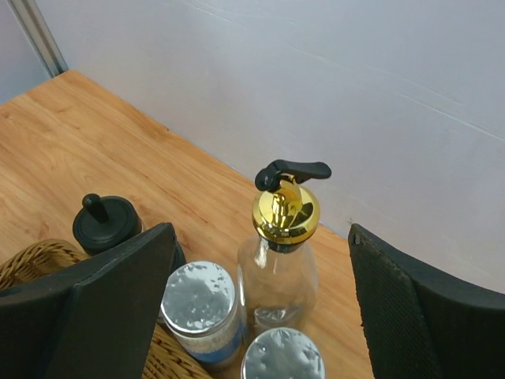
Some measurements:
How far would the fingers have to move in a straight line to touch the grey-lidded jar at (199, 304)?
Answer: Roughly 13.4 cm.
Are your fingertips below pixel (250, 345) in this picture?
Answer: No.
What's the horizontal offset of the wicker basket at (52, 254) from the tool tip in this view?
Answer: Close to 23.9 cm to the left.
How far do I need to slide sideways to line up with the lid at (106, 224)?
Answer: 15.8 cm to the left to line up with the lid at (106, 224).
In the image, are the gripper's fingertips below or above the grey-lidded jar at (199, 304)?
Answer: The gripper's fingertips appear above the grey-lidded jar at (199, 304) in the image.
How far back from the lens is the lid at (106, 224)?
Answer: It's 33.4 cm away.
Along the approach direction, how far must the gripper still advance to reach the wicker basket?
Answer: That'd be 10.4 cm.
